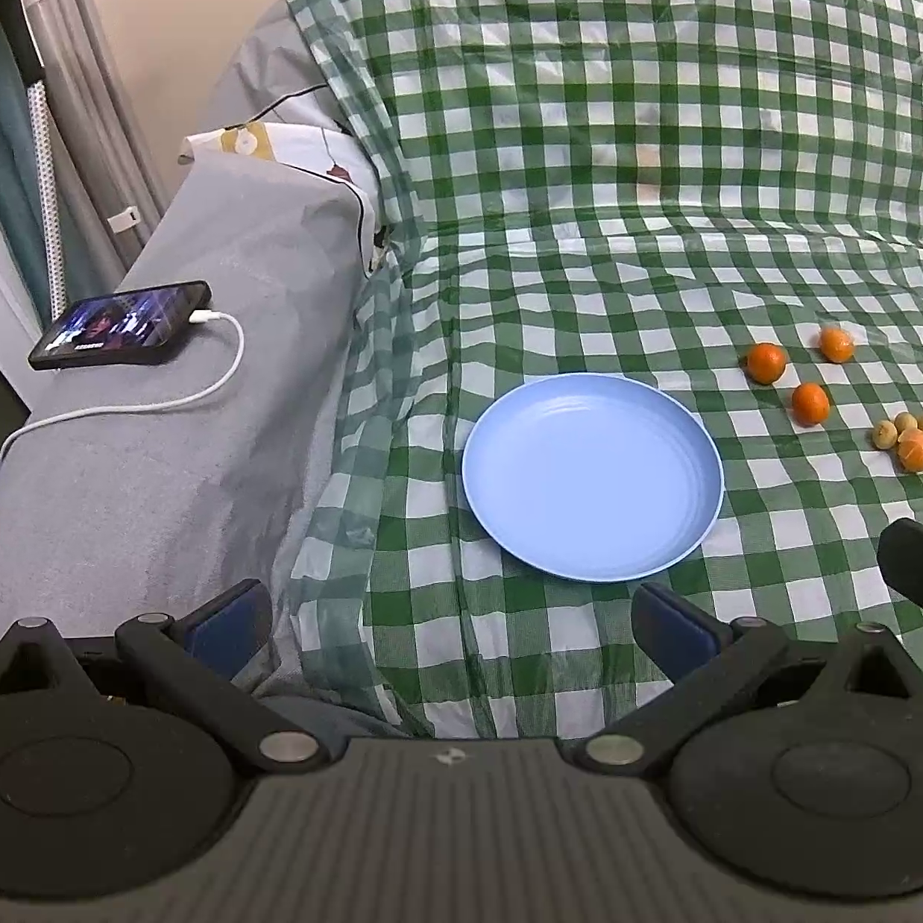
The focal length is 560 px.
the light blue plate width (real) - 7.6 in
dist the phone at 136,325 to the green checked cloth at 638,167 - 24.0 in
Euclidean the orange at 812,406–the grey-covered armrest at 104,520 - 20.8 in
